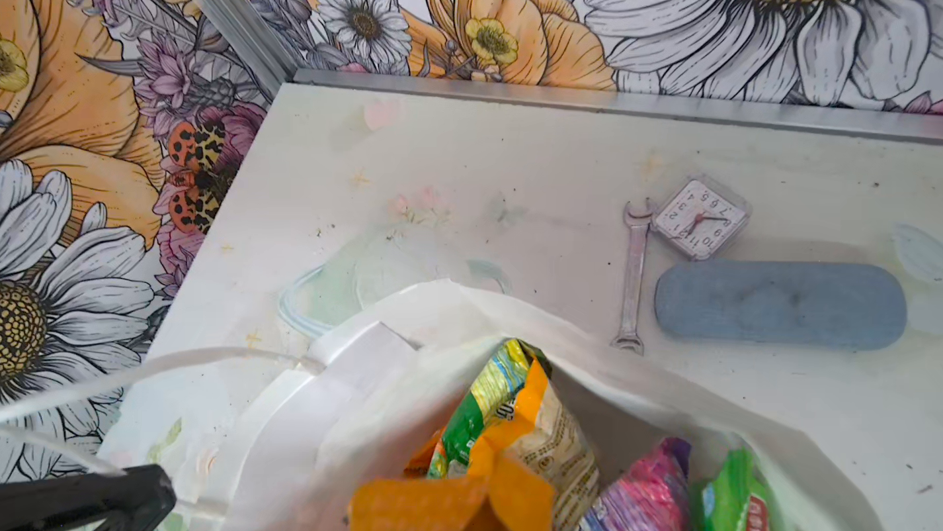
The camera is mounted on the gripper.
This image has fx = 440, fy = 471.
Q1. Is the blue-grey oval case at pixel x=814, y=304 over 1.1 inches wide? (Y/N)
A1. Y

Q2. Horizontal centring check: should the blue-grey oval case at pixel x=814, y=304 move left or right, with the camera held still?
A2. left

